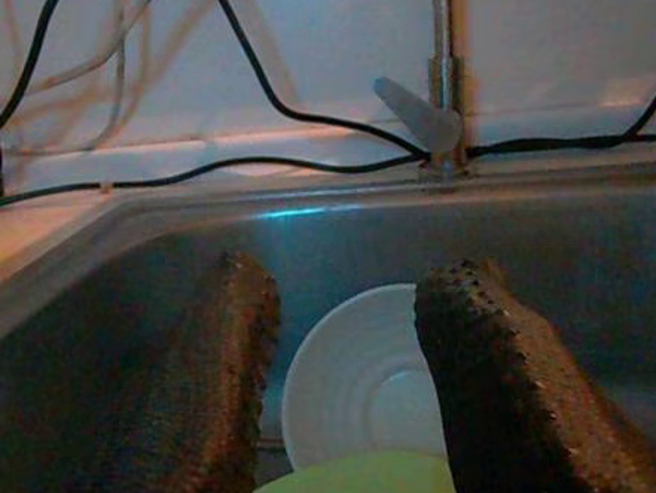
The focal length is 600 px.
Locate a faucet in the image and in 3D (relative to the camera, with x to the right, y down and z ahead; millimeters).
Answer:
(436, 66), at (80, -133, 436)

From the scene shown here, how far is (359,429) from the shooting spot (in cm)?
42.8

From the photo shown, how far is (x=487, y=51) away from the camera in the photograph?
0.484 metres

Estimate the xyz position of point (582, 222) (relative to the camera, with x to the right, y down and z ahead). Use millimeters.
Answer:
(183, -17, 429)

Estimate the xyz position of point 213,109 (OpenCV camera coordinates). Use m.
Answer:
(-0.103, -0.123, 0.521)

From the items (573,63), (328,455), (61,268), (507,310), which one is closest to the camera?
(507,310)

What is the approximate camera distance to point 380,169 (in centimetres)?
50.5

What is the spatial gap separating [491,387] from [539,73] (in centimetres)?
46.9

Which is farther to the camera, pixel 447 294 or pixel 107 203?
pixel 107 203

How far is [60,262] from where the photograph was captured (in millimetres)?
376

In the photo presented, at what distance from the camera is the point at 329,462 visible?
1.321 ft

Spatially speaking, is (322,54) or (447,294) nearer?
(447,294)

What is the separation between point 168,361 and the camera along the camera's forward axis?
69 mm

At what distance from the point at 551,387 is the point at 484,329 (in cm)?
1.3

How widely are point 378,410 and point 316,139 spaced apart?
0.231 m

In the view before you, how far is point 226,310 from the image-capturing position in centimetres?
8.0

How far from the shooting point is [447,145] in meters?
0.429
